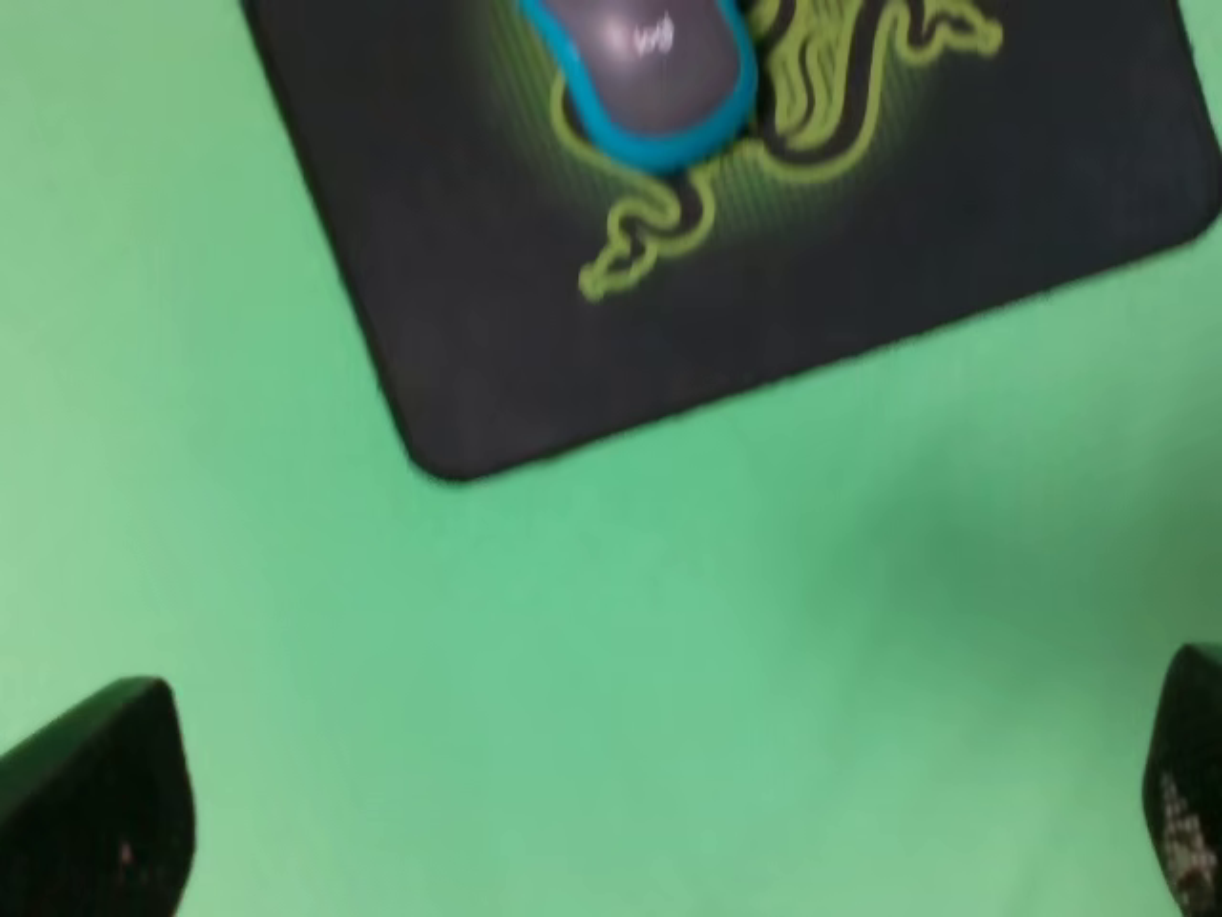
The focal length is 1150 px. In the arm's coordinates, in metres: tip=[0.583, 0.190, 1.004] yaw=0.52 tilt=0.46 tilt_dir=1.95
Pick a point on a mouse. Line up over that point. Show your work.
Mouse: pixel (659, 71)
Going straight down, the gripper lands at: (575, 592)
Error right in the image: about 0.023 m
Error up in the image: about 0.151 m
Image right, in the arm's axes = (cos(yaw), sin(yaw)) = (cos(0.52), sin(0.52)) = (0.868, 0.497)
Image up, in the arm's axes = (-sin(yaw), cos(yaw)) = (-0.497, 0.868)
Move = error right * image right + error up * image up = 0.023 * (0.868, 0.497) + 0.151 * (-0.497, 0.868) = (-0.055, 0.142) m
New position = tip + move = (0.583, 0.190) + (-0.055, 0.142) = (0.528, 0.332) m
Length of the move = sqrt((-0.055)^2 + 0.142^2) = 0.152 m
Lined up to begin with (within 0.02 m)? 0.152 >= 0.02, so no
